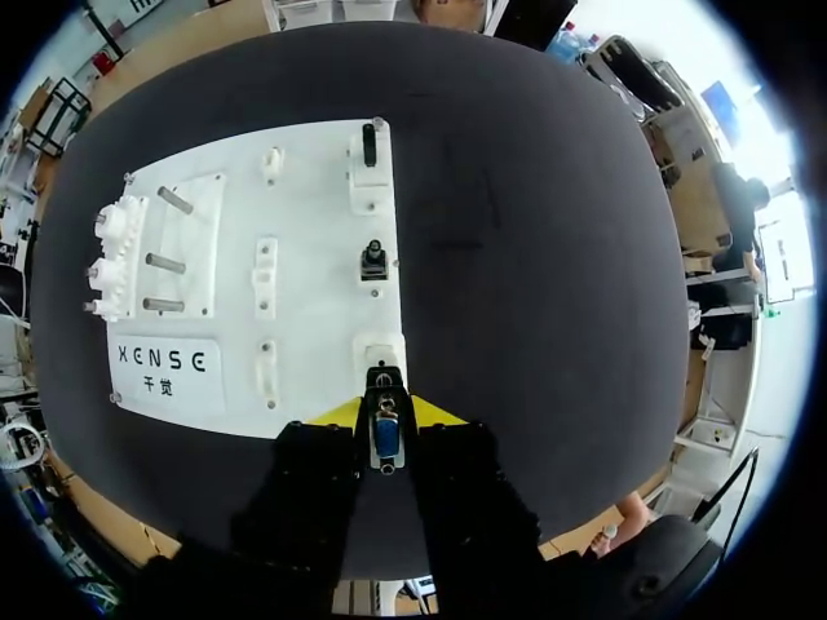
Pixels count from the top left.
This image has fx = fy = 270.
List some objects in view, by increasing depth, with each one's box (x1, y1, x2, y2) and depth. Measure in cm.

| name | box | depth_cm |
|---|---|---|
| black plastic part | [362, 124, 377, 168] | 13.9 |
| black plastic part | [361, 240, 389, 282] | 16.5 |
| white board | [107, 119, 404, 438] | 18.0 |

